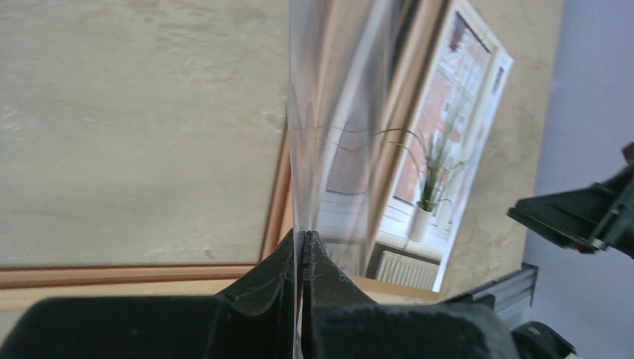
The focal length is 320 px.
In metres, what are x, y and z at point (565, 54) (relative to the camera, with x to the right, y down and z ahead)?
(0.518, -0.273, 0.675)

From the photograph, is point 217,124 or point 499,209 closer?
point 217,124

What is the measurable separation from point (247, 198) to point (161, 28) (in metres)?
0.152

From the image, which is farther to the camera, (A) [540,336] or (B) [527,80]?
(B) [527,80]

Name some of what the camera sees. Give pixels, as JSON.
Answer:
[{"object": "clear sheet", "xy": [330, 113]}]

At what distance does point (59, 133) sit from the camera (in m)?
0.212

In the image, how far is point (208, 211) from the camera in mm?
278

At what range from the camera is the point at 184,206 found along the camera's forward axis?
265 millimetres

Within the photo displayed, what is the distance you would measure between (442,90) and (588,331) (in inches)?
24.71

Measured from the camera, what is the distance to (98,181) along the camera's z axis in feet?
0.749

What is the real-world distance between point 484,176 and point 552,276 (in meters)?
0.376

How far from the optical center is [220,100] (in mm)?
270

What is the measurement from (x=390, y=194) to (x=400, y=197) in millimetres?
20

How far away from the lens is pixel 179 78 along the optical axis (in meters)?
0.248

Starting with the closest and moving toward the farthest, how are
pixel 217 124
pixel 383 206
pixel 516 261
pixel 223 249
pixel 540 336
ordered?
1. pixel 217 124
2. pixel 223 249
3. pixel 383 206
4. pixel 540 336
5. pixel 516 261

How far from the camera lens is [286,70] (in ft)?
0.985

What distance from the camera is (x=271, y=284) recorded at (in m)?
0.083

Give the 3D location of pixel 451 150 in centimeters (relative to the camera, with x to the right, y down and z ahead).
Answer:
(19.1, -4.6, 47.0)
